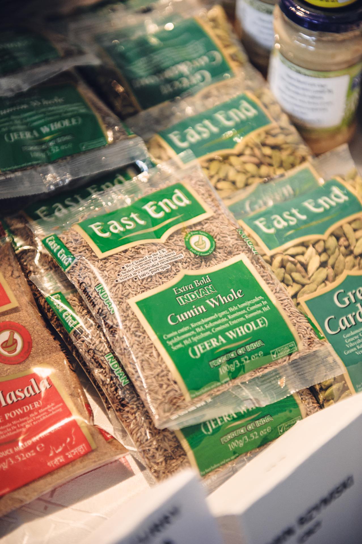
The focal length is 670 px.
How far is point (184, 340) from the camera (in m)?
0.334
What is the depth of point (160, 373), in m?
0.331
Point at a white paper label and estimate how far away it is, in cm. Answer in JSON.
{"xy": [308, 93], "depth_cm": 41.2}
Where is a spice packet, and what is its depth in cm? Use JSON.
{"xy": [186, 299], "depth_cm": 34.4}
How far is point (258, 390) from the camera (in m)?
0.346
